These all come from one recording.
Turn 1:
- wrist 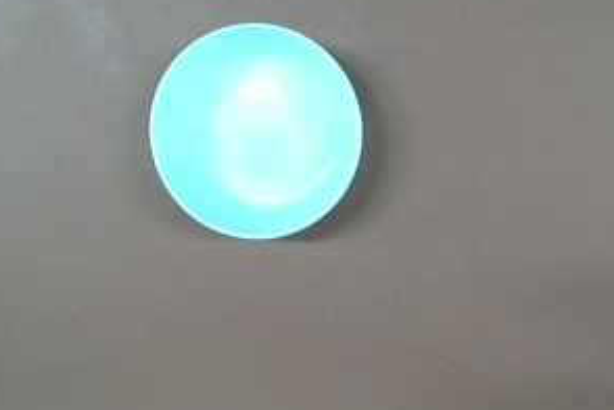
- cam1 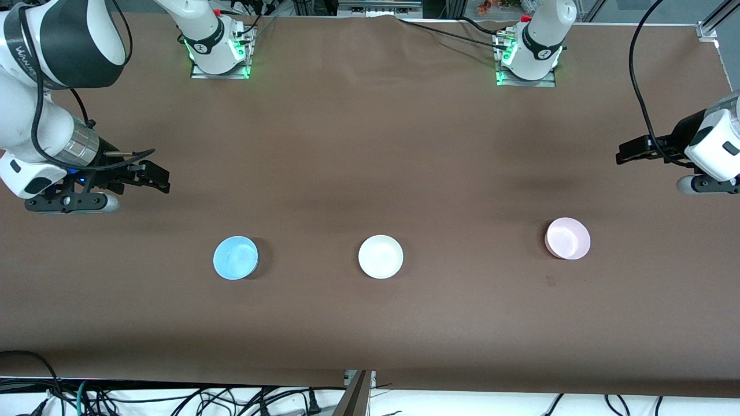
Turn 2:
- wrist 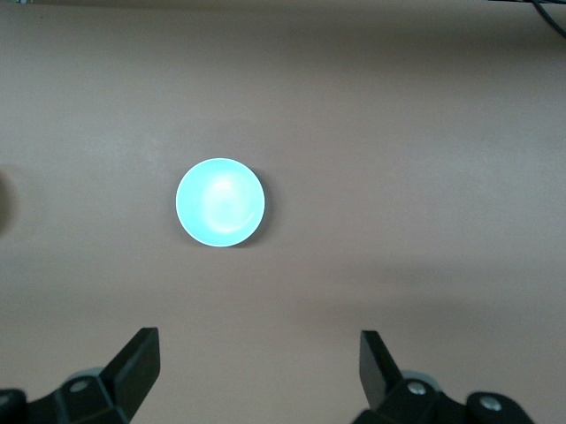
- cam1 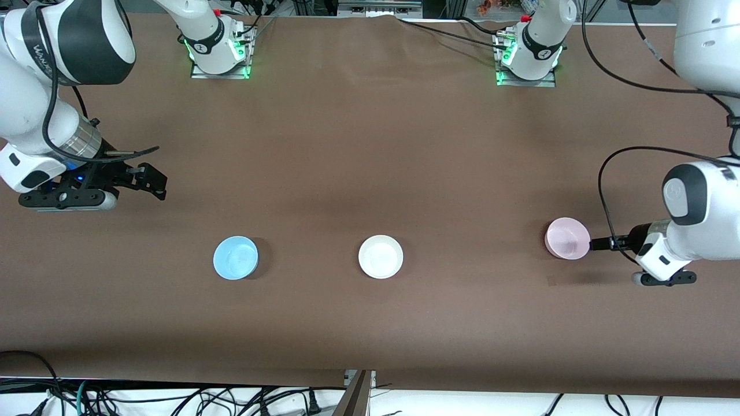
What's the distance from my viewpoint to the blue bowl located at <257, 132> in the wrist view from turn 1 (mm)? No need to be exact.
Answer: 488 millimetres
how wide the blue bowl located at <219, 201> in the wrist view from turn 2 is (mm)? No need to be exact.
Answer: 124 millimetres
